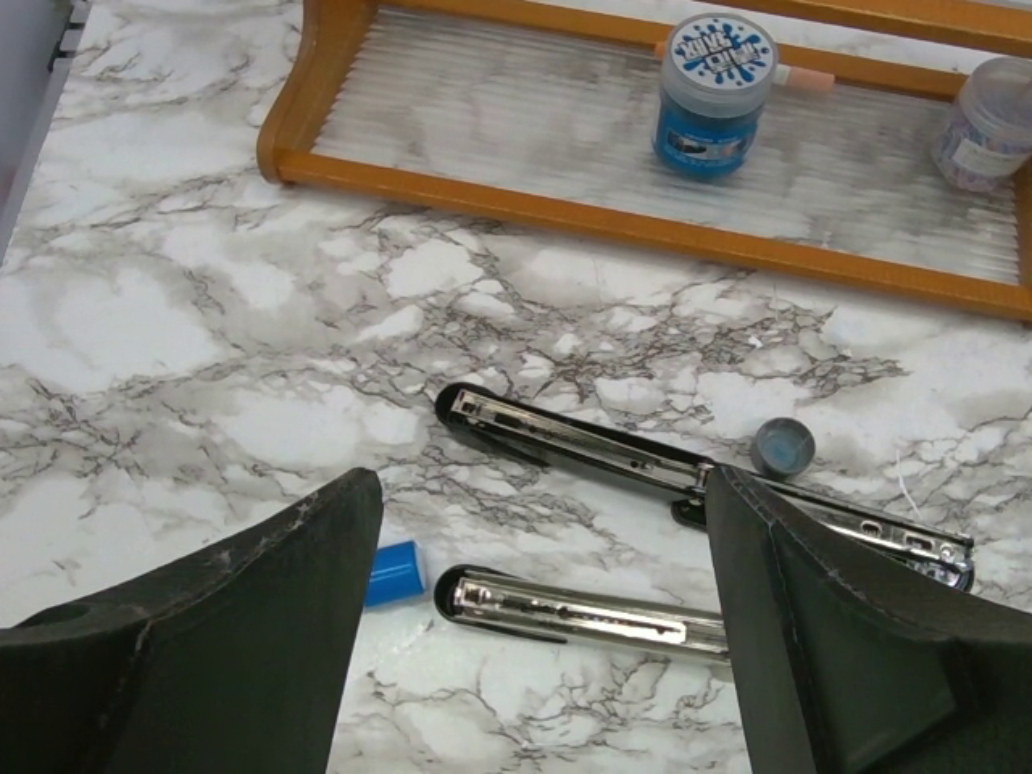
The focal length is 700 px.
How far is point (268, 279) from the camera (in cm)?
42.5
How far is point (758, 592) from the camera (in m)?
0.11
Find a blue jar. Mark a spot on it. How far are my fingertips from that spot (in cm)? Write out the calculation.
Where the fingertips would meet: at (546, 483), depth ~ 14.9 cm
Blue jar: at (718, 65), depth ~ 39.0 cm
Ahead = object depth - fingertip depth = 39.0 - 14.9 = 24.1 cm
Right of the fingertips ~ 8.5 cm
Down from the fingertips ~ -20.4 cm
Straight-line distance = sqrt(ahead**2 + right**2 + down**2) = sqrt(24.1**2 + 8.5**2 + (-20.4)**2) = 32.7 cm
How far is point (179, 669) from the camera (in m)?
0.07
